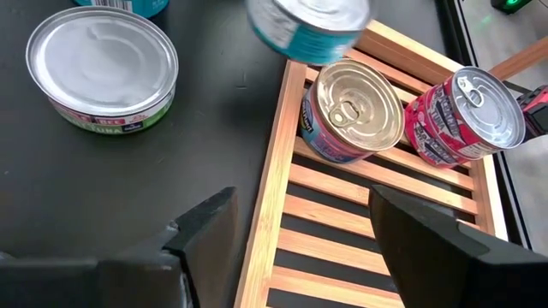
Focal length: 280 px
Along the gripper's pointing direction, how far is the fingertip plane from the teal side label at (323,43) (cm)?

Approximately 10.6 centimetres.

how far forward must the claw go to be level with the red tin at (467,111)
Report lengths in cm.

Approximately 15.5 centimetres.

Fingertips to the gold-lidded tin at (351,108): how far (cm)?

Approximately 14.9 centimetres.

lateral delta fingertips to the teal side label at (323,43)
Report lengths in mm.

Right: 26 millimetres.

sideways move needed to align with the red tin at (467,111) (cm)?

Right: 17.0 centimetres.

